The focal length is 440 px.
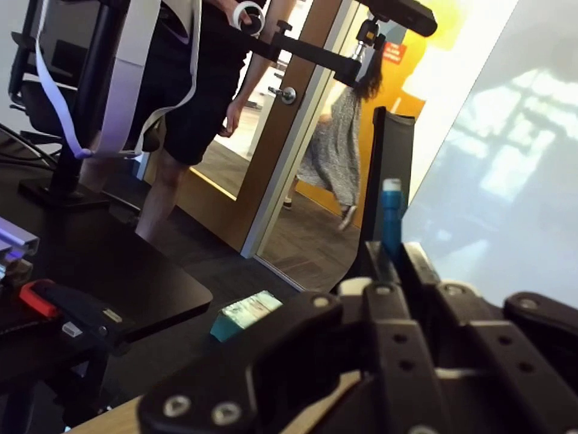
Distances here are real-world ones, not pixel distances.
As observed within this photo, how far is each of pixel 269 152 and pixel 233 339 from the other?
7.200 ft

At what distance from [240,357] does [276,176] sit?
2.198 metres

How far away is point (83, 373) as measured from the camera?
39.1 cm

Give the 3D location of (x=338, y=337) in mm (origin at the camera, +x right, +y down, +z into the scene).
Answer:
(13, 33, 120)

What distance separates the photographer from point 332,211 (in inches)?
152.50

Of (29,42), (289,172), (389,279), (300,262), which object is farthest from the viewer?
(300,262)

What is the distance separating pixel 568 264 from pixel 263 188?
183.9 centimetres

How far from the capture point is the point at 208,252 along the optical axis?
7.551ft

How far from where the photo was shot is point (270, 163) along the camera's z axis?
2.273m

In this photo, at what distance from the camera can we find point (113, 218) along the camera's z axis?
59.5cm

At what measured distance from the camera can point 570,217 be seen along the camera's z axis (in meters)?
0.561

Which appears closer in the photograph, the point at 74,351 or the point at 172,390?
the point at 172,390

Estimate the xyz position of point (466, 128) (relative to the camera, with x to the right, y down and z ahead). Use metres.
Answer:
(0.262, -0.130, 0.638)

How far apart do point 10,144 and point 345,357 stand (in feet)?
2.344

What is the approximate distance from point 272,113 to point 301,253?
0.940 m

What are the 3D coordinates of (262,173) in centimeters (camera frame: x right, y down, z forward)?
(-13.7, -22.4, 231.0)

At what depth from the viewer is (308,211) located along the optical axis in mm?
3604

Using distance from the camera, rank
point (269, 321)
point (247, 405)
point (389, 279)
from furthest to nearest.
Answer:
point (389, 279)
point (269, 321)
point (247, 405)

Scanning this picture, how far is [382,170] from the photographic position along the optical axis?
107.5cm

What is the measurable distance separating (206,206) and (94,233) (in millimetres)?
2038

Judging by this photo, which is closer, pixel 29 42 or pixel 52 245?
pixel 52 245

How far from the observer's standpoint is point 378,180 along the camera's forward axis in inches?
41.99
